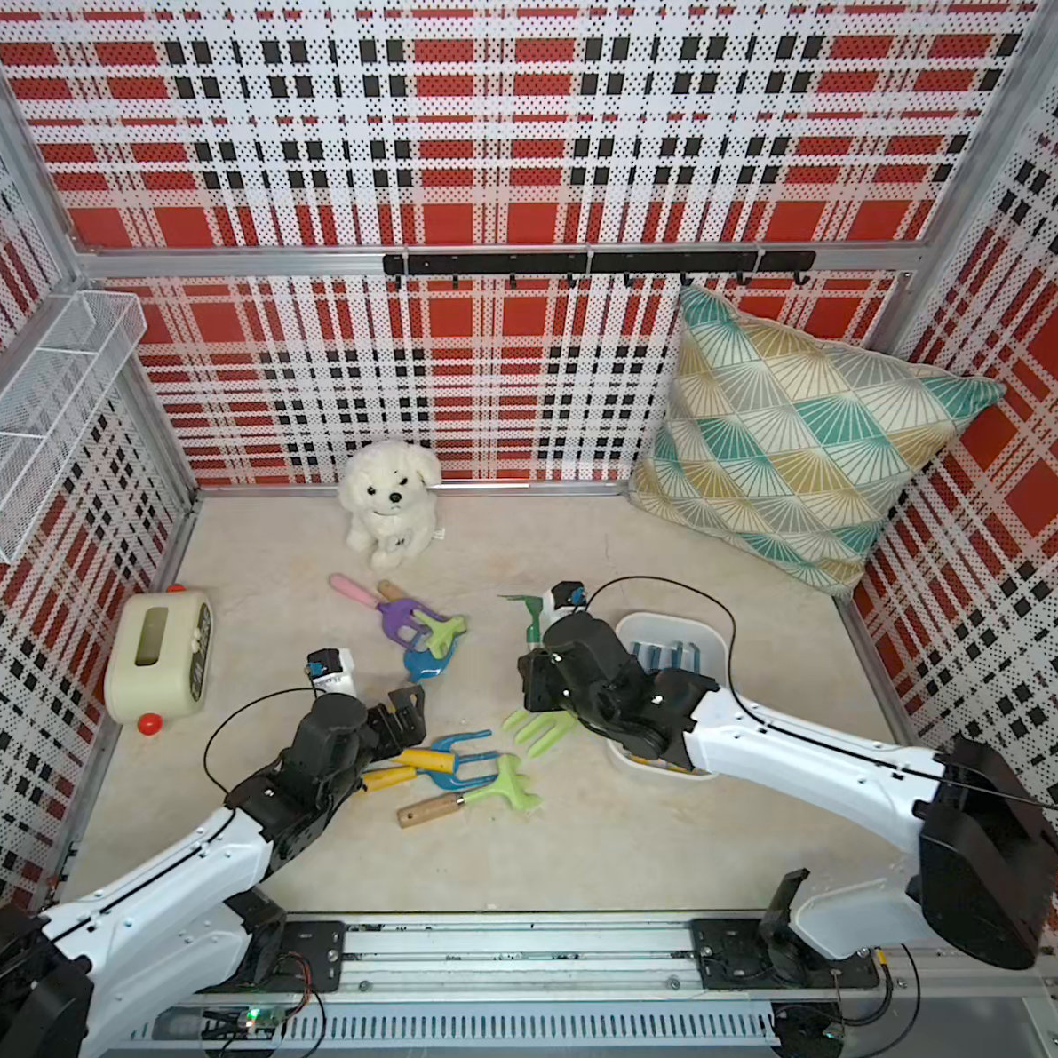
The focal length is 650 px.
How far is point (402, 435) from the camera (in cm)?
121.7
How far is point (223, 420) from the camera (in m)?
1.175
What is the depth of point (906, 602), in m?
0.997
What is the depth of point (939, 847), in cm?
41.0
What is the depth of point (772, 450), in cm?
94.2
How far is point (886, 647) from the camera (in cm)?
104.4
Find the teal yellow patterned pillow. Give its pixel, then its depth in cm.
(781, 449), 93.7 cm
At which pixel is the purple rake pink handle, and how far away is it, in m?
(401, 624), 1.038 m
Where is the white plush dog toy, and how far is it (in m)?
(386, 489), 0.988 m
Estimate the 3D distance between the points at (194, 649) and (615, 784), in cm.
61.4
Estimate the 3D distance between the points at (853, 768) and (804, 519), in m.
0.580
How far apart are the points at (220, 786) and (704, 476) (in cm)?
81.5
